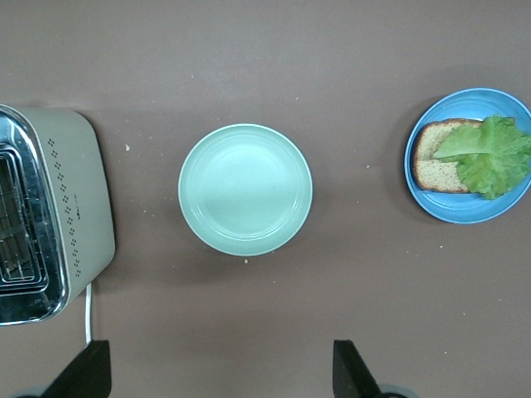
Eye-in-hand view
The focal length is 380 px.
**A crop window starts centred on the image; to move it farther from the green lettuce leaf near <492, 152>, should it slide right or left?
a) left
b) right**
a

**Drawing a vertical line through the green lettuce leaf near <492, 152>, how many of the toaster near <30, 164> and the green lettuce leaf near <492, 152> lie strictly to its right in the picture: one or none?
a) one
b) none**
b

